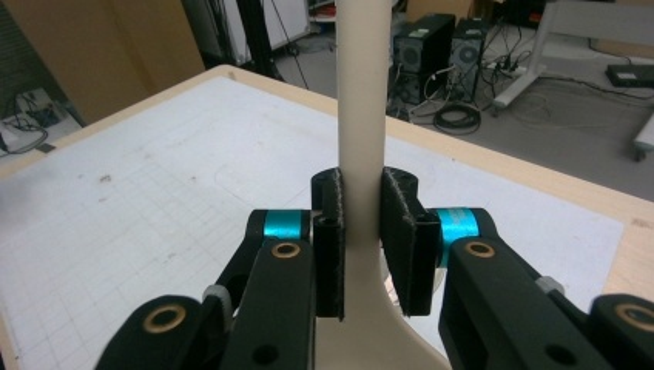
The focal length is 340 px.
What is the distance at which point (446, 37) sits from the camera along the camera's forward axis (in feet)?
5.61

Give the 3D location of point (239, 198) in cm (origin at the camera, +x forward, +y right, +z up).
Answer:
(46.0, -11.9, -1.9)

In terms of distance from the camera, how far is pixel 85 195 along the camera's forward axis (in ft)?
1.68

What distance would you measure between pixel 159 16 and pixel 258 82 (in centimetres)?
146.4

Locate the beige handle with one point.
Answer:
(360, 116)

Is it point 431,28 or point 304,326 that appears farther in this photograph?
point 431,28

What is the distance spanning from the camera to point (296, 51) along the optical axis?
264.9cm

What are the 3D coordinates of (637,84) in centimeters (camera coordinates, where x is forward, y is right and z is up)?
(164.8, 153.7, 49.7)

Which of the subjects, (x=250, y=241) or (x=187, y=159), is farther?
(x=187, y=159)

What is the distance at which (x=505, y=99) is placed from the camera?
1.64 metres

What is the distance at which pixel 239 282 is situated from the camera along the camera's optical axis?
2.82 inches

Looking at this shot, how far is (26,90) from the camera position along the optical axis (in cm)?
210.8

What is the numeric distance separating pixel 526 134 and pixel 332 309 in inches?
67.06

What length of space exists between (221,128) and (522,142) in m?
1.36

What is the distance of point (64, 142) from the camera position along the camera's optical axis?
2.148 ft

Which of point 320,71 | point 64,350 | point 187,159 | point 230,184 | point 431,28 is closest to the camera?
point 64,350

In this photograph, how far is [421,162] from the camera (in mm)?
466

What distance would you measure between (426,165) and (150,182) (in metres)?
0.41
